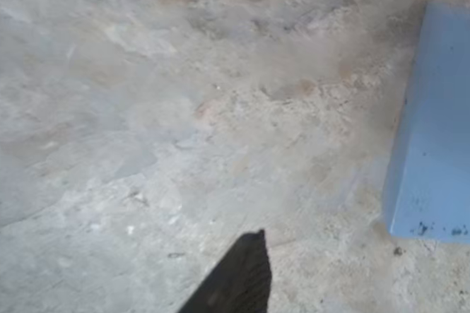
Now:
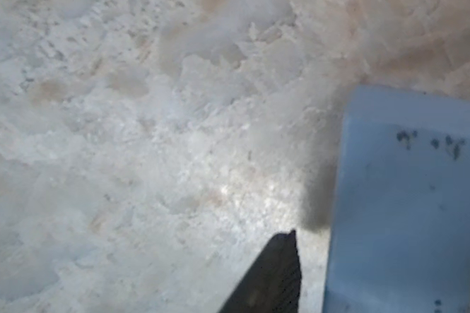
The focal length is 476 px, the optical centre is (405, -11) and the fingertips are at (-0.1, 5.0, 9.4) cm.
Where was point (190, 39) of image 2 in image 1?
out of view
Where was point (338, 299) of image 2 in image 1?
[415, 150]
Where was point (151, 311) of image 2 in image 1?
[238, 186]
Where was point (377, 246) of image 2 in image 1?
[446, 110]
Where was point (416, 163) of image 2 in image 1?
out of view
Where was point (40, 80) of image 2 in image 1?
out of view
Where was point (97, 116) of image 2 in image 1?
[218, 17]
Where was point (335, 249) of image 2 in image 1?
[410, 117]
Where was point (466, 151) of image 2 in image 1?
out of view
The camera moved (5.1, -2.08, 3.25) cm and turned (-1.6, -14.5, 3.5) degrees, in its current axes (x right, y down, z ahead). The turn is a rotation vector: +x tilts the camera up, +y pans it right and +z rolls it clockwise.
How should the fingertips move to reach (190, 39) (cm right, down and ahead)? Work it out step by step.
Same point in image 1: out of view, so can't triangulate
Depth ≈ 10.0 cm
Right of the camera = (x - centre x) * depth / focal length = (190 - 405) * 10.0 / 476 = -4.5 cm
Down from the camera = (y - centre y) * depth / focal length = (39 - (-11)) * 10.0 / 476 = 1.1 cm
Offset = (right, down, depth) - fingertips = (-4.5, 1.1, 10.0) - (-0.1, 5.0, 9.4) = (-4.4, -3.9, 0.6) cm
Would closing now pinch that exact spot? no
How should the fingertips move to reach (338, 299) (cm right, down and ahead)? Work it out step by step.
Same point in image 1: (415, 150)
Lens distortion: small
With the camera's turn undone = (415, 150) rotated by (1.6, 14.5, -3.5) degrees = (548, 137)
Shift in x = 548 - 338 = 210 px
Pixels from centre = 548 - 405 = 143 px
Depth = (focal length * move right - pixels from centre * move ahead) / shift = (476 * 5.1 - 143 * 3.25) / 210 = (2427.6 - 464.75) / 210 = 1962.85 / 210 = 9.3 cm
Right of the camera ≈ -1.3 cm
Down from the camera ≈ 5.6 cm
Offset = (right, down, depth) - fingertips = (-1.3, 5.6, 9.3) - (-0.1, 5.0, 9.4) = (-1.2, 0.6, -0.1) cm
Would closing now pinch that exact spot? yes
